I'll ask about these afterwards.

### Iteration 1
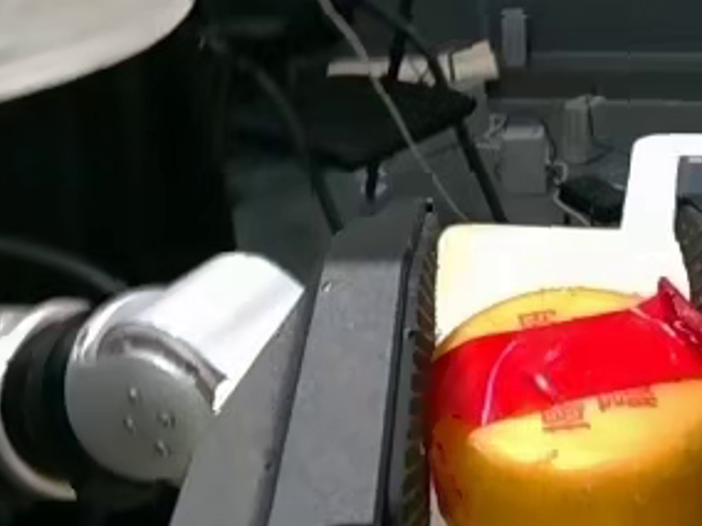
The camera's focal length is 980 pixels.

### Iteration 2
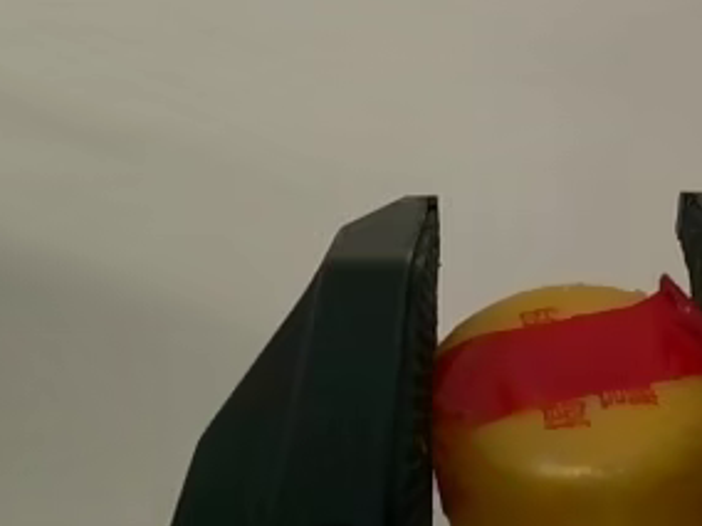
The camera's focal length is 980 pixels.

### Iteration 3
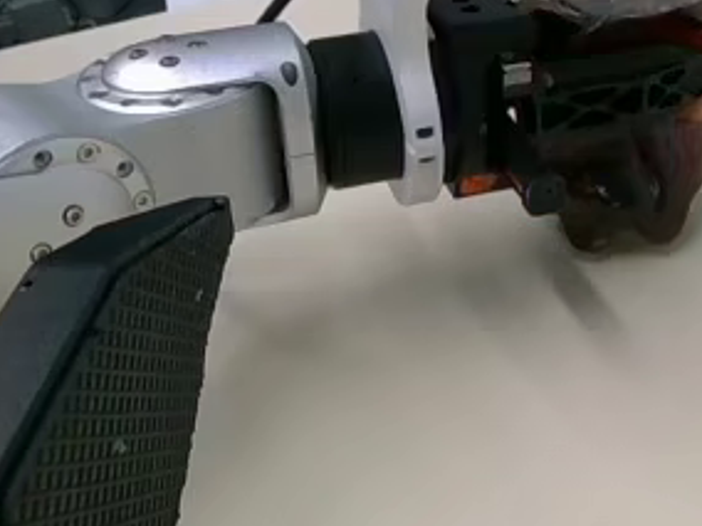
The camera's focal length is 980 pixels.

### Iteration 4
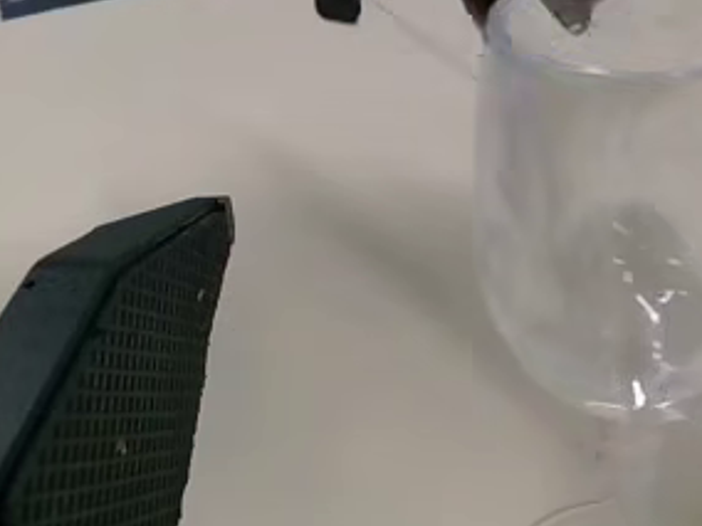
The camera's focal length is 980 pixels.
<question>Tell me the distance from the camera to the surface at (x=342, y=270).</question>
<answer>0.400 m</answer>
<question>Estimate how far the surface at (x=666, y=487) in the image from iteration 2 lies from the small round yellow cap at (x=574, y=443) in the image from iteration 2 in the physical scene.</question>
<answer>0.008 m</answer>
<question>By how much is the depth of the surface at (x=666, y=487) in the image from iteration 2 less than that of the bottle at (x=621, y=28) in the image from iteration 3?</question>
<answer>0.218 m</answer>
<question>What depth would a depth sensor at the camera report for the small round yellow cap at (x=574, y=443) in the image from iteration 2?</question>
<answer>0.075 m</answer>
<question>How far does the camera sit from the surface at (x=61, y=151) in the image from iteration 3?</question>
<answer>0.254 m</answer>
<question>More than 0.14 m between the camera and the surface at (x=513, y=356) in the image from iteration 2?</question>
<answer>No</answer>
